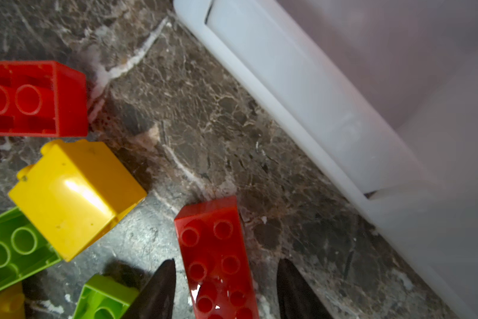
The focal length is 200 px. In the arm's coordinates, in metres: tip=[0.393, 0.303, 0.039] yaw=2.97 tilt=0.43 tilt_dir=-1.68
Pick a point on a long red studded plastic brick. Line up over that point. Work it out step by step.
Long red studded plastic brick: pixel (216, 267)
Going straight down, the gripper lands at: (225, 267)
Gap right in the image ≈ -0.004 m
Gap up in the image ≈ -0.002 m
Image right, in the arm's axes = (cos(yaw), sin(yaw)) = (cos(2.97), sin(2.97)) = (-0.985, 0.171)
Image up, in the arm's axes = (-sin(yaw), cos(yaw)) = (-0.171, -0.985)
Move = gap right × image right + gap up × image up = -0.004 × (-0.985, 0.171) + (-0.002) × (-0.171, -0.985) = (0.004, 0.001) m
Target = tip + move = (0.393, 0.303) + (0.004, 0.001) = (0.397, 0.304) m
Length of the move = √(0.004² + 0.001²) = 0.004 m
Already lined up (within 0.02 m)? 0.004 < 0.02, so yes
